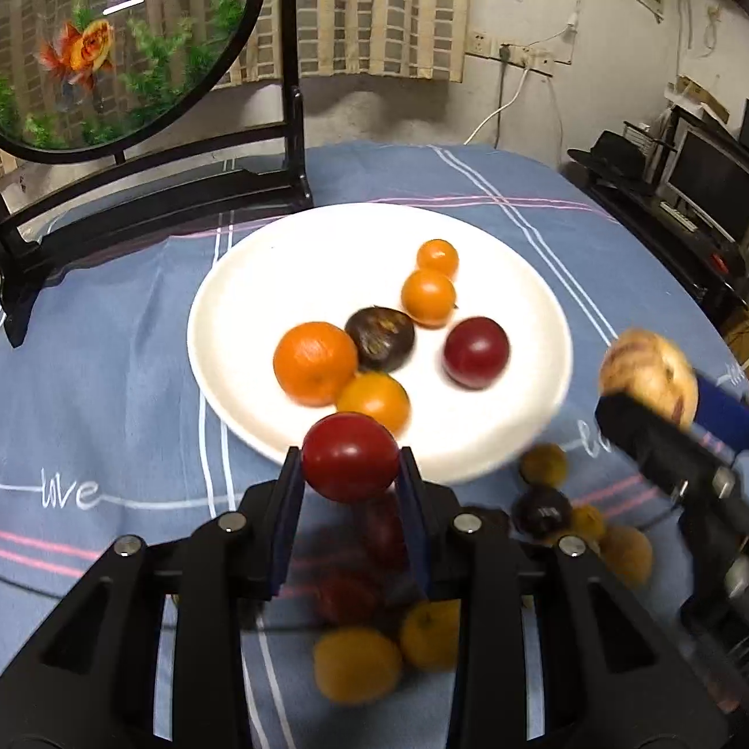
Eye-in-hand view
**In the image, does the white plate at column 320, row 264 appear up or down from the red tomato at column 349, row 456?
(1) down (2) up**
2

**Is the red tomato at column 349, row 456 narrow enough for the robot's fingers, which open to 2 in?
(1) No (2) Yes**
2

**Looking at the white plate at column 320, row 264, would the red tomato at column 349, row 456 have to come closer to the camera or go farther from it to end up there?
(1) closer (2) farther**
2

